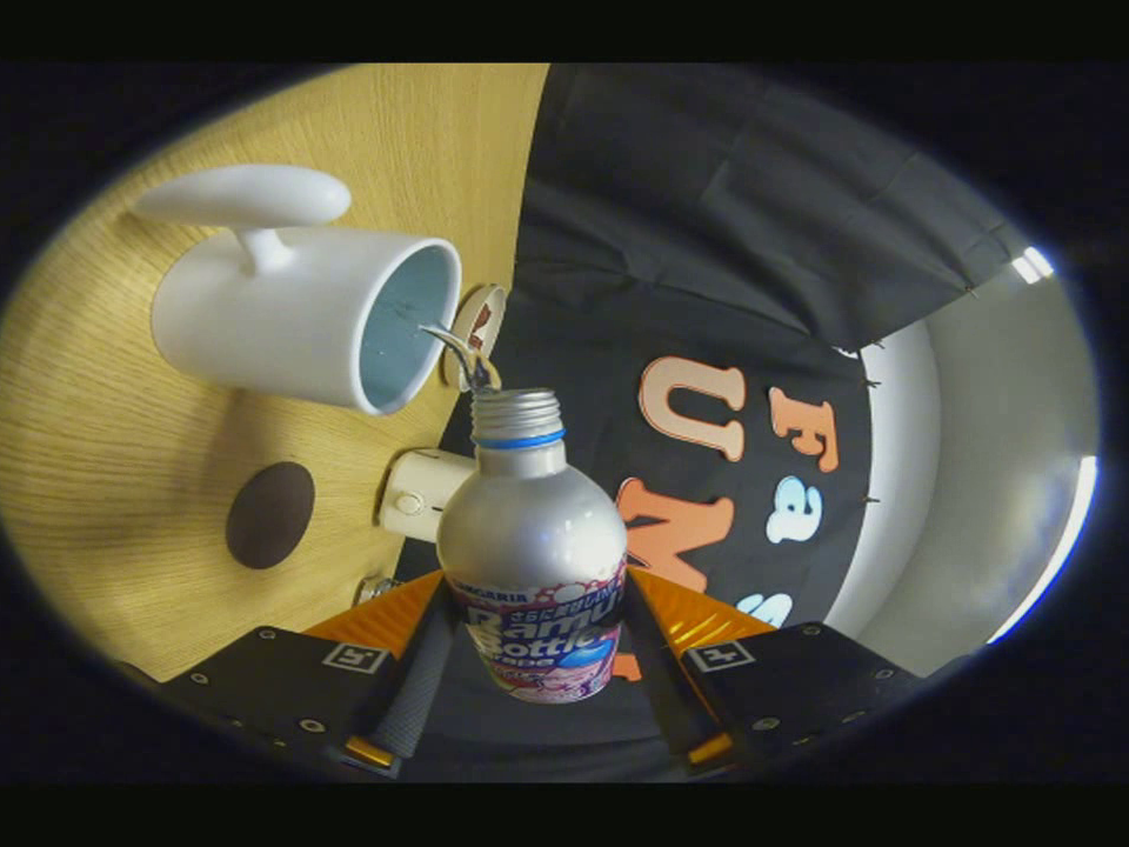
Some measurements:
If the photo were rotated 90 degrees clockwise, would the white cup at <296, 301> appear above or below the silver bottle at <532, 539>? above
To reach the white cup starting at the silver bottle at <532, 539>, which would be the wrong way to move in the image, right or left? right
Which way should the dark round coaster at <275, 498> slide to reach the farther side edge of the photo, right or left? right
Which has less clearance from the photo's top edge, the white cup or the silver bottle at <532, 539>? the white cup
